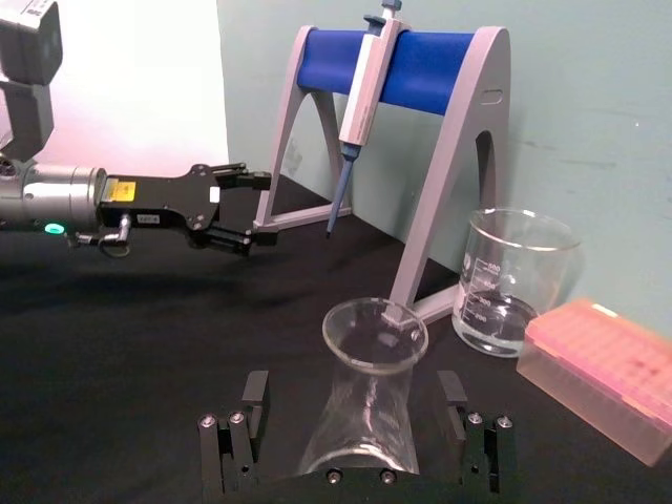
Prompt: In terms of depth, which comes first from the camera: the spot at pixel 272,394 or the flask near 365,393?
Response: flask near 365,393

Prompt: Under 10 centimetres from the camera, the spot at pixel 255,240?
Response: No

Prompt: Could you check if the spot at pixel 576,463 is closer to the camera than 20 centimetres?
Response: No

